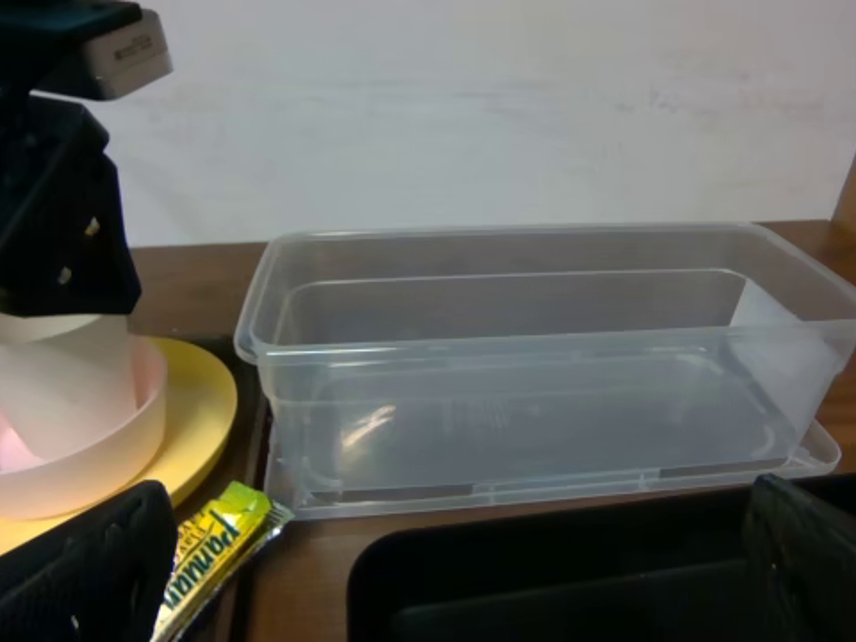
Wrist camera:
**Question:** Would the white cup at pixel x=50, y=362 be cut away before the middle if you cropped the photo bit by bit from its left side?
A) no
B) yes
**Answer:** B) yes

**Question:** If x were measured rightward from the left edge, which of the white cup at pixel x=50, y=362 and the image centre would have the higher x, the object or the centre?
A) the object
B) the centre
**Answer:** B) the centre

